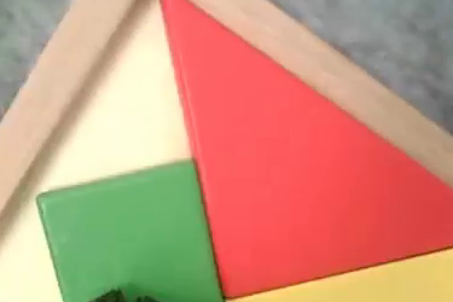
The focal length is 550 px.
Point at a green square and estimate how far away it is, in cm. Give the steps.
Location: (132, 237)
Edges: (53, 267), (208, 235)
Span in the image = √((208 - 53)² + (267 - 235)²) = 158 px
Real span ≈ 3.5 cm
Distance = focal length × real span / span in the image = 550 × 3.5 / 158 = 12.2 cm
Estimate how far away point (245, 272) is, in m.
0.125
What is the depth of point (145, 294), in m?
0.124
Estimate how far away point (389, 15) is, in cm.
12.7
